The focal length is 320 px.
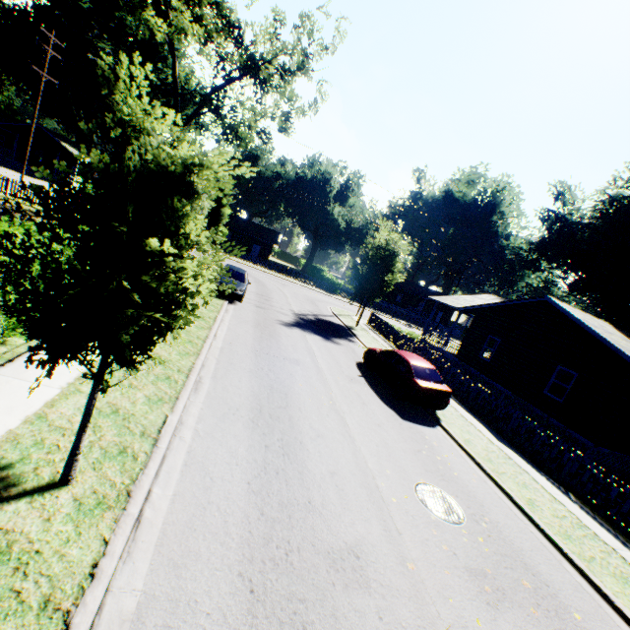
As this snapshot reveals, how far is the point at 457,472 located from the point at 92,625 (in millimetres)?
8539

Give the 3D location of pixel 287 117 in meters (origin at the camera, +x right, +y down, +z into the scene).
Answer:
(-1.91, -13.93, 22.23)

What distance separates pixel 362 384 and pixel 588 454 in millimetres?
10362

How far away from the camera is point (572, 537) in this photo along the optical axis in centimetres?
762

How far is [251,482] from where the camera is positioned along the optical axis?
5.55m

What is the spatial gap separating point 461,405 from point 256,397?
1109cm

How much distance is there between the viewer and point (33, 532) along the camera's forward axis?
3.50 m

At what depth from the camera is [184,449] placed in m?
5.71

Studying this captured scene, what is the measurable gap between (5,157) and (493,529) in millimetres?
63263

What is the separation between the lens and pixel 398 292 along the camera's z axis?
202ft

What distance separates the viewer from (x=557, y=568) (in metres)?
6.52

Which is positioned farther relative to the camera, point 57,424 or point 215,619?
point 57,424

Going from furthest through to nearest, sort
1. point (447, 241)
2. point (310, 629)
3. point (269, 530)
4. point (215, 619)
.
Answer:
1. point (447, 241)
2. point (269, 530)
3. point (310, 629)
4. point (215, 619)

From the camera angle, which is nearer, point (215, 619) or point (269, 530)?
point (215, 619)

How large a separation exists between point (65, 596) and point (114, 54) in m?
63.1

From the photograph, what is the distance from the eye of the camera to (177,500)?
4680 mm

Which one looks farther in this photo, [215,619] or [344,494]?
[344,494]

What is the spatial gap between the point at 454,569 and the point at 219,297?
14912 millimetres

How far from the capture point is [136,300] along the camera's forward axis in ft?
12.3

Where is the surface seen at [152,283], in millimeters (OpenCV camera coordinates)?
(-2174, -427, 4203)

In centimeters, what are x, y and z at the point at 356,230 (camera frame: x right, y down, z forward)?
(869, -1748, 6544)

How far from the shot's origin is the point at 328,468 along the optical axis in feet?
22.2

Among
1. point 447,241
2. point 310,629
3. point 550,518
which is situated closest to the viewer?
point 310,629
